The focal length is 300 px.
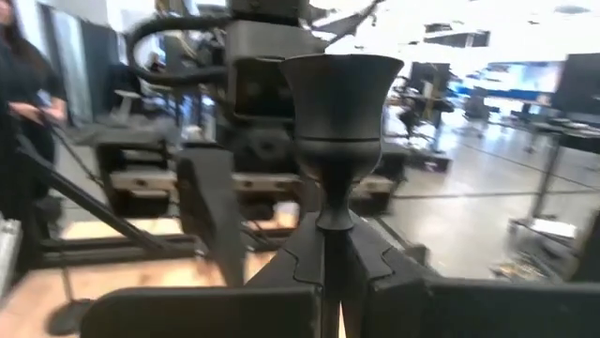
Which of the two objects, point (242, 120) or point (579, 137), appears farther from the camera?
point (579, 137)

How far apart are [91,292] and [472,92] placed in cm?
561.1

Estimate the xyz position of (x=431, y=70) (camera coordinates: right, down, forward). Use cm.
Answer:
(182.7, -135.2, 410.3)

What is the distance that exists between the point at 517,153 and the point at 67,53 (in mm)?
6502

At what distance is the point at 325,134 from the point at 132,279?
0.604 metres

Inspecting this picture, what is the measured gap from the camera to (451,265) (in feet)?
6.890

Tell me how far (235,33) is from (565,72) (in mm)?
2886

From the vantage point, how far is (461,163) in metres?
4.423

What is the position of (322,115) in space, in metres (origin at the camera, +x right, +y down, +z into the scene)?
(0.007, -0.015, 0.082)

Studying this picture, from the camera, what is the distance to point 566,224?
2.391 metres

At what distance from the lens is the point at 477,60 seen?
4767 mm

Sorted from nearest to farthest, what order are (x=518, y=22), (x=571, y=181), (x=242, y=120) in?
(x=242, y=120) < (x=571, y=181) < (x=518, y=22)

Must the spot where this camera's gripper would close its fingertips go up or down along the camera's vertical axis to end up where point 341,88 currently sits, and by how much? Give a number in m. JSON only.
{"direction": "up", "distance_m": 0.039}

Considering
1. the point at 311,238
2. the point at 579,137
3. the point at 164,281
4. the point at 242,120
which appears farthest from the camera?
the point at 579,137

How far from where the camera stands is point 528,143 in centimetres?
486.9

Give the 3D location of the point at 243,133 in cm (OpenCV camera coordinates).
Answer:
(-3.4, -2.3, 19.1)

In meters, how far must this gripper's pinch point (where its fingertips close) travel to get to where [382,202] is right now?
0.116

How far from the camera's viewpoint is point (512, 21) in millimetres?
4478

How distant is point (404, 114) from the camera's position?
14.534ft

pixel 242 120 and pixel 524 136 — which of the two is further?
pixel 524 136

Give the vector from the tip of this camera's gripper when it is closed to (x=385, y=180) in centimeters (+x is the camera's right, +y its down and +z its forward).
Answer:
(4.9, -1.2, 9.5)

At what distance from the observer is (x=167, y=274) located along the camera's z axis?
1.896 ft

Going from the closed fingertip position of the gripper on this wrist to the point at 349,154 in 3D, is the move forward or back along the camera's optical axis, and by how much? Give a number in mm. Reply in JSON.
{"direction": "back", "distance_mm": 26}

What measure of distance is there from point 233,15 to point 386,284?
201 mm

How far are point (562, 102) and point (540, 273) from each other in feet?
4.081

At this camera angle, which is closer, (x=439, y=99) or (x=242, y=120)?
(x=242, y=120)

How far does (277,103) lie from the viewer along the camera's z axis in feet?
0.624
